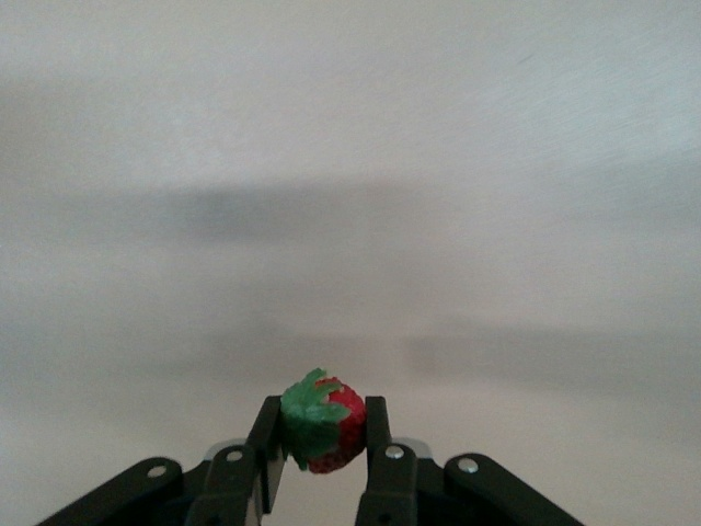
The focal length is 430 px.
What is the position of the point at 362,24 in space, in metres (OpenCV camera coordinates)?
(0.004, -0.110, 0.193)

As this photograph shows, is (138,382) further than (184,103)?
Yes

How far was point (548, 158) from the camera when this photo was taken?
19.1 cm

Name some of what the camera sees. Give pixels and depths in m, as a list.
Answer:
- strawberry (320, 423): 0.128 m

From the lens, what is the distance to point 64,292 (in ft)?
0.83

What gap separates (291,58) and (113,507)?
0.19 meters

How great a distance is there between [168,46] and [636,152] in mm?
227

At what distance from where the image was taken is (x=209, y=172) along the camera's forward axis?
222 mm

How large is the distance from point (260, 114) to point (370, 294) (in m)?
0.11

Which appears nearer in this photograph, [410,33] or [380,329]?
[410,33]

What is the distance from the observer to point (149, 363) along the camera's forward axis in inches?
9.88

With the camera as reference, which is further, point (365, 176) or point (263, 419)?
point (365, 176)

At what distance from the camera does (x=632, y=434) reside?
211 millimetres

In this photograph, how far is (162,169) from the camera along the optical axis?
225mm

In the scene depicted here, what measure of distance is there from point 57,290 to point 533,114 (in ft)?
0.92

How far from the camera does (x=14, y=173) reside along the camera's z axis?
0.24 meters

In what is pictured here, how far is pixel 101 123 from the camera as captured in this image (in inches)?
8.88

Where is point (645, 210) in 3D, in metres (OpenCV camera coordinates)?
(0.131, -0.024, 0.188)
